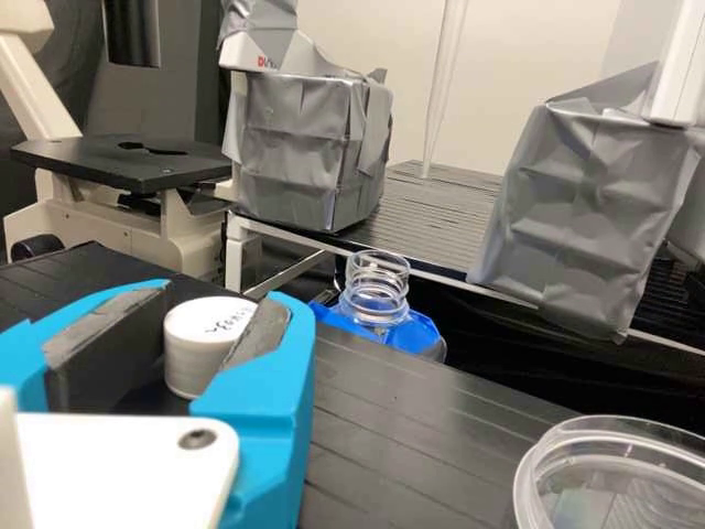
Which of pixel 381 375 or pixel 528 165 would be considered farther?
pixel 528 165

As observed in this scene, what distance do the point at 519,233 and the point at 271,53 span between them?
22.3 cm

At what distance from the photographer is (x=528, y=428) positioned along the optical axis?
18.9 centimetres

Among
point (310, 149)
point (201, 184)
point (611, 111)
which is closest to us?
point (611, 111)

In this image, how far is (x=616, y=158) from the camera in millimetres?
253

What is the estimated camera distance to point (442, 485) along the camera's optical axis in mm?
156

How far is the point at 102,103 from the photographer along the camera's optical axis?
3.326 ft

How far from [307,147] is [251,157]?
0.166ft

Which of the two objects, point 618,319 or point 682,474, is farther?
point 618,319

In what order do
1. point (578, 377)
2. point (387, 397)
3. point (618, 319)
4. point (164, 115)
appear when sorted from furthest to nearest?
point (164, 115)
point (578, 377)
point (618, 319)
point (387, 397)

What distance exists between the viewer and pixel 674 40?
0.761 ft

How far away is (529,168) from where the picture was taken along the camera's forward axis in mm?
273

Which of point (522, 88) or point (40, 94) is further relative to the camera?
point (522, 88)

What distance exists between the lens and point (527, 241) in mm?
286

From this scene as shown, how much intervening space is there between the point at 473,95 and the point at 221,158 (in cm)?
46.5

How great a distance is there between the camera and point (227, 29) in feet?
1.115

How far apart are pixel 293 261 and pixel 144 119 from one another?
69.7 centimetres

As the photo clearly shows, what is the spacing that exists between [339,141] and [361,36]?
0.548 metres

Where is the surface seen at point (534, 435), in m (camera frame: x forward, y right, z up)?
(0.185, 0.070, -0.065)

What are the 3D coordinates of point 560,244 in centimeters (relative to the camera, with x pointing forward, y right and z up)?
(27.8, 11.9, 1.2)

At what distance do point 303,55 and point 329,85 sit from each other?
0.069 metres

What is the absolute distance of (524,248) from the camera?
287mm

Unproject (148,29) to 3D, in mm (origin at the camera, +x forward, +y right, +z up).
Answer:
(430, -180, 209)
